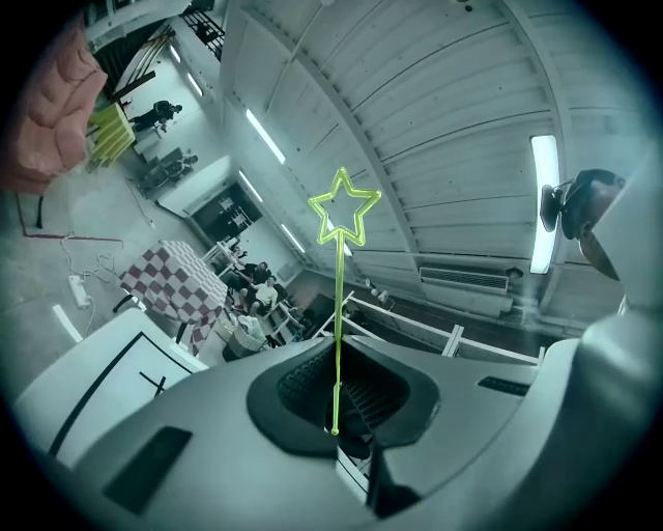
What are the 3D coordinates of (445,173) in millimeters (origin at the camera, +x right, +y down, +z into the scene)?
(1234, -979, 1359)

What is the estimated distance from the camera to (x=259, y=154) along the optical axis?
3.416 meters

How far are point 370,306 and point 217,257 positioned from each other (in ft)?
15.760

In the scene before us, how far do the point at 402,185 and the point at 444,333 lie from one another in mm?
1977

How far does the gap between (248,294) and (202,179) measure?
140.22 inches

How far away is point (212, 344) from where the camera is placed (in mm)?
1419

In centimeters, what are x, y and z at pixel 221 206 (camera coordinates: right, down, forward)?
(-385.1, -193.0, 454.9)

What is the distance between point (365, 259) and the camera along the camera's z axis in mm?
3781

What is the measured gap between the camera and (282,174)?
3484 millimetres

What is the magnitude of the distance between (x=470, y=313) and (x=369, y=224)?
7.707ft

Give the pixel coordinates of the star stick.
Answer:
(339, 302)

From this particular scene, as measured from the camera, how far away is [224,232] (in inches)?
186.15

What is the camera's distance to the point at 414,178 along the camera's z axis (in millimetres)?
1668

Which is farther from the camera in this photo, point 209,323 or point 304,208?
point 304,208

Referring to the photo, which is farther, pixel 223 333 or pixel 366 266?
pixel 366 266

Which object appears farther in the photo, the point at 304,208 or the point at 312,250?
the point at 312,250

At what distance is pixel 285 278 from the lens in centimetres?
543.4

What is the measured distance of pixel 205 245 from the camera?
437.2cm
